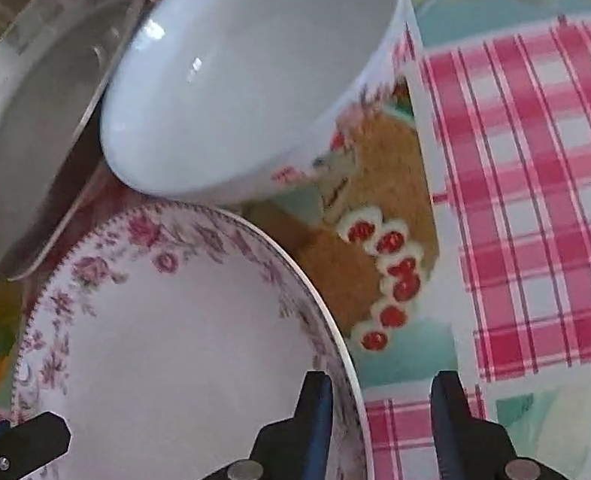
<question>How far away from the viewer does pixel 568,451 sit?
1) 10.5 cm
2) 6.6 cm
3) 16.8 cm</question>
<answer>1</answer>
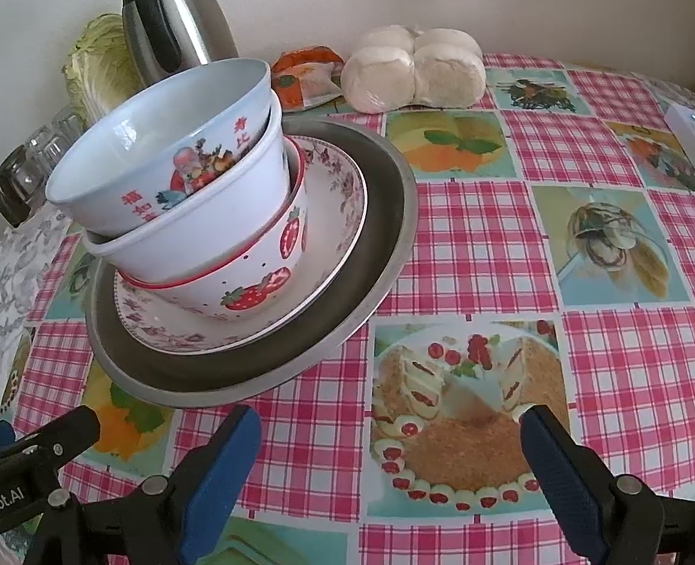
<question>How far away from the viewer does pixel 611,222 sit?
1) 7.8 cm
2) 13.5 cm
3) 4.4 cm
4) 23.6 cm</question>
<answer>4</answer>
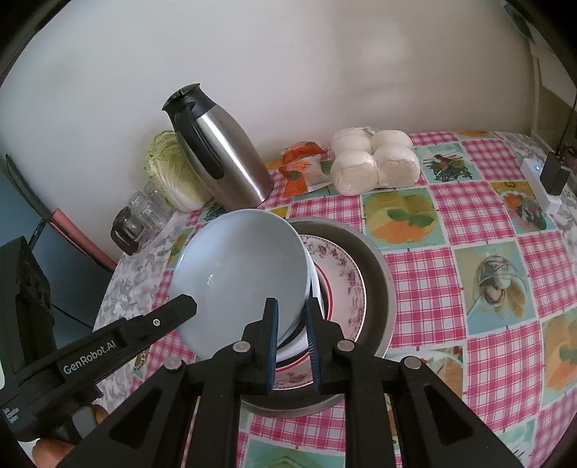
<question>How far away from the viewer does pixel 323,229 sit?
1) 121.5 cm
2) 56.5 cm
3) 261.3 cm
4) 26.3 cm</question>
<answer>4</answer>
